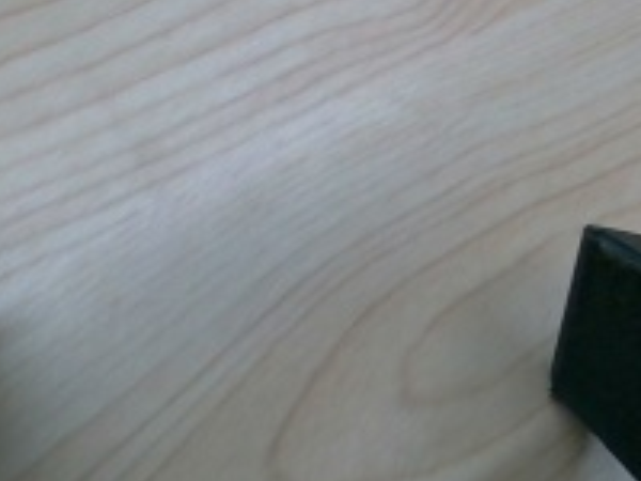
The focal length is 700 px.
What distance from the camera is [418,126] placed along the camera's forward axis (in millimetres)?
119

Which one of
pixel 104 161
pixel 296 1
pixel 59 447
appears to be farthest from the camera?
pixel 296 1

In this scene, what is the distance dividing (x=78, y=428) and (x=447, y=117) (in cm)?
7.7

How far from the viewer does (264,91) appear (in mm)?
118

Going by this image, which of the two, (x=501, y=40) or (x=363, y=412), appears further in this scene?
(x=501, y=40)

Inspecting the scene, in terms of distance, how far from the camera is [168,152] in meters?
0.110

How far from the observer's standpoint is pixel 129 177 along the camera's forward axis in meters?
0.106

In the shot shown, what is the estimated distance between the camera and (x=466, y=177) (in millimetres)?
116

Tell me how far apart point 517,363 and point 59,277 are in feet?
0.219

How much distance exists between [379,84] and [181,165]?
0.037 metres

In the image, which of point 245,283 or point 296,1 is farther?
point 296,1

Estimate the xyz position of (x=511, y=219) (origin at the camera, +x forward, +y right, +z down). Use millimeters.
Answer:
(114, 28, -3)

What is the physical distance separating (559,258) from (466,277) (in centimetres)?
1.5

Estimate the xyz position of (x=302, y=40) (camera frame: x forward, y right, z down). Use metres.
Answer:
(0.124, -0.004, -0.035)

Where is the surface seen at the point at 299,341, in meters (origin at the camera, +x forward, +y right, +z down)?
(0.099, -0.003, 0.014)

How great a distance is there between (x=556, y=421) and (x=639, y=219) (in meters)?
0.037

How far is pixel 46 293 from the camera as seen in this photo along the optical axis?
0.313 feet

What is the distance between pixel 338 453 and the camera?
9.3 cm

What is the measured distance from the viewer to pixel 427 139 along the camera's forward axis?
4.67 inches

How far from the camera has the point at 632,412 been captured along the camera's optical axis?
8.3 centimetres

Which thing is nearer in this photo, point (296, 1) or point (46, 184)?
point (46, 184)

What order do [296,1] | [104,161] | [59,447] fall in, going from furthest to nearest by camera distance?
[296,1] → [104,161] → [59,447]

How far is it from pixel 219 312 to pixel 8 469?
0.117 ft
